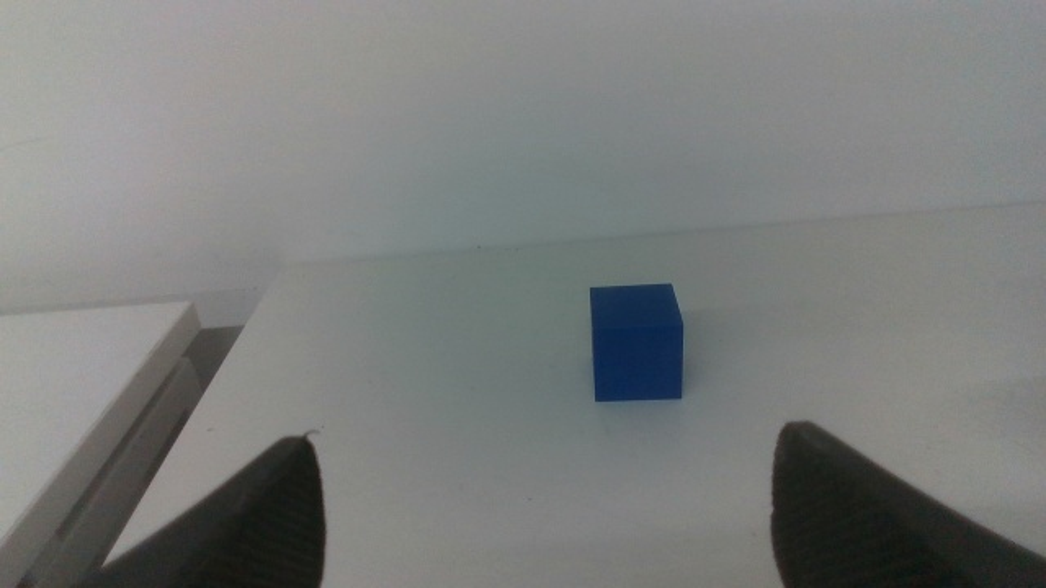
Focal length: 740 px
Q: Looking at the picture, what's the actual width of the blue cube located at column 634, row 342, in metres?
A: 0.049 m.
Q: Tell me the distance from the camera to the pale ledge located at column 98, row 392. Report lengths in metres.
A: 0.492 m.
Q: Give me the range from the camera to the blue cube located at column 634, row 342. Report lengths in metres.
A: 0.404 m.
